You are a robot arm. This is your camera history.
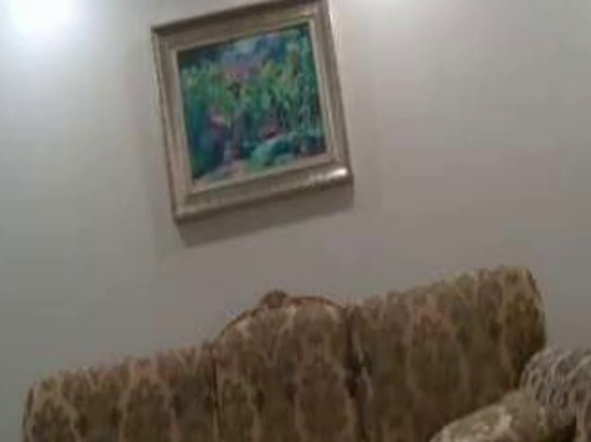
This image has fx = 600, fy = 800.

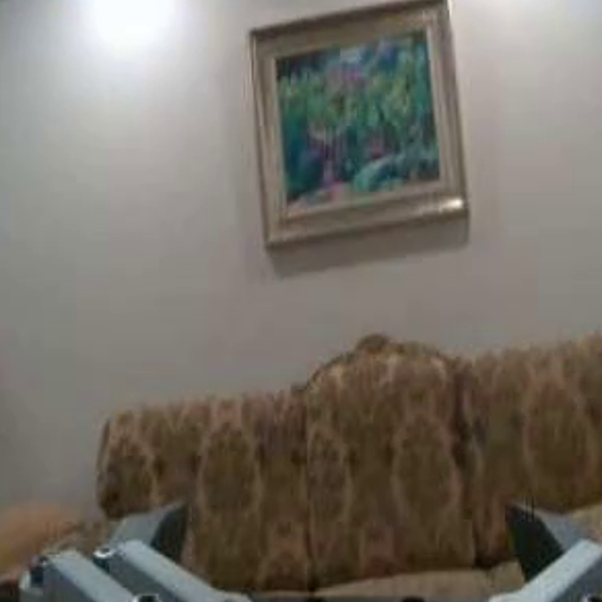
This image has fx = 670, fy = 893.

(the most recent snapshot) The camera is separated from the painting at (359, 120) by 8.7 feet.
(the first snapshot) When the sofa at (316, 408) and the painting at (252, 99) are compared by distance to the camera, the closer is the sofa.
